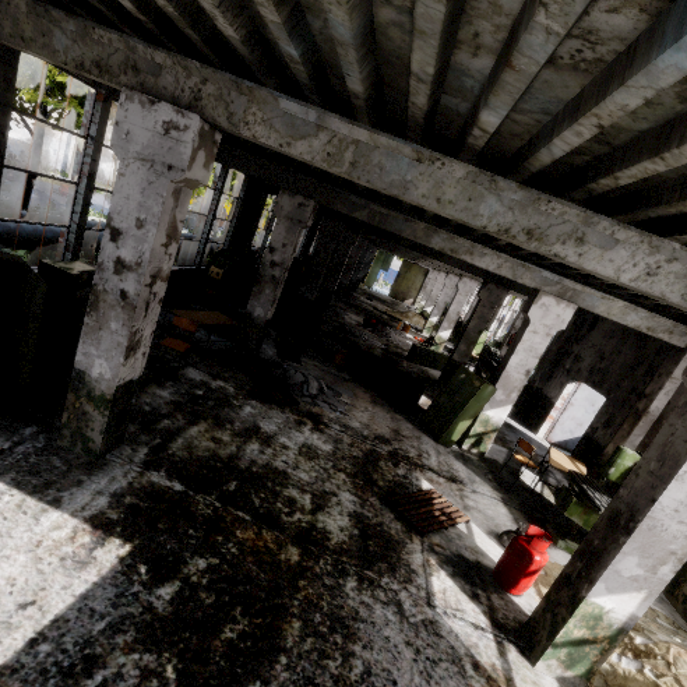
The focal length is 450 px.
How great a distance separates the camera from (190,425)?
670 centimetres

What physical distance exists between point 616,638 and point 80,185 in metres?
10.1

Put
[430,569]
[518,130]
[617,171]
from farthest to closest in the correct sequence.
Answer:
[430,569], [518,130], [617,171]

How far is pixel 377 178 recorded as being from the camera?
425 centimetres

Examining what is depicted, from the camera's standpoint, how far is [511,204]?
162 inches

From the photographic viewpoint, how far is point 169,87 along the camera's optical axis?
14.1 ft

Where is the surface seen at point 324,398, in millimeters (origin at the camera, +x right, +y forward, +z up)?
(-470, 10229, -1312)

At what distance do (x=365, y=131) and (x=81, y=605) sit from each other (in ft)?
15.2

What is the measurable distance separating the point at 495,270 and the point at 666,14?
828cm

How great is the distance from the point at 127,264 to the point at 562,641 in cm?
605

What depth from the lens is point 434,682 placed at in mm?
4075

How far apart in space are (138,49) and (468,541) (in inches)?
289

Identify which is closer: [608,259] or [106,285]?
[608,259]

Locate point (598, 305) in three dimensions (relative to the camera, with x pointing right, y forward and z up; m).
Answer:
(5.26, 9.90, 0.74)

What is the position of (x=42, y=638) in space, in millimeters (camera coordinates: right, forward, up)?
(-2221, 2954, -2181)

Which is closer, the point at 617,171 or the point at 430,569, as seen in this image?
the point at 617,171

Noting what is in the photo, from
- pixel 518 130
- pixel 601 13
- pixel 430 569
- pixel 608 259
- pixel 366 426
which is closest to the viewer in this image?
pixel 601 13

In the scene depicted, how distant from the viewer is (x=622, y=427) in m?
10.6

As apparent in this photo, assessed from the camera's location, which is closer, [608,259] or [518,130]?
[518,130]

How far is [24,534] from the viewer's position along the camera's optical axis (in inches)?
146

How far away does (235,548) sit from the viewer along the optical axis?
4.63m

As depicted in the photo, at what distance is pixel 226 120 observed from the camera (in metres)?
4.32

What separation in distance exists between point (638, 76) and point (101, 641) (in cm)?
477
